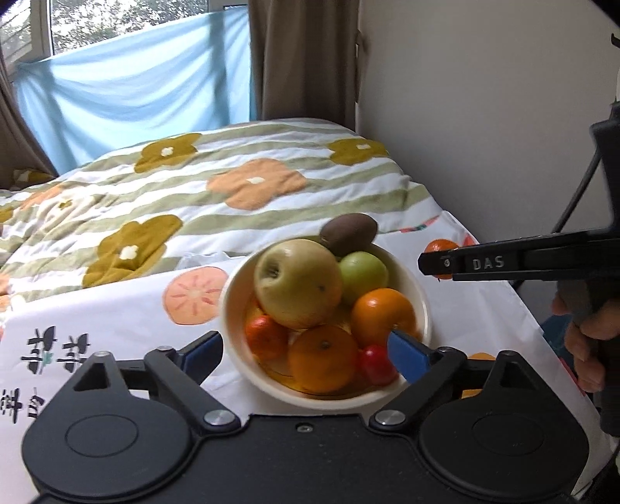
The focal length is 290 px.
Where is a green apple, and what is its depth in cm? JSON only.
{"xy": [298, 282], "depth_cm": 21.2}
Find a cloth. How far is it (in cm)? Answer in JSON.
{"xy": [175, 77], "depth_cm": 110.8}
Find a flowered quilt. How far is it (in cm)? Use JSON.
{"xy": [235, 189], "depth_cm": 79.3}
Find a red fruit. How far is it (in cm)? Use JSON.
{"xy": [375, 365], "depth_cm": 21.2}
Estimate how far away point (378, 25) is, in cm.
88.3
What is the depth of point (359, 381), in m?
0.221
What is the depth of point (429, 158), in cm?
95.6
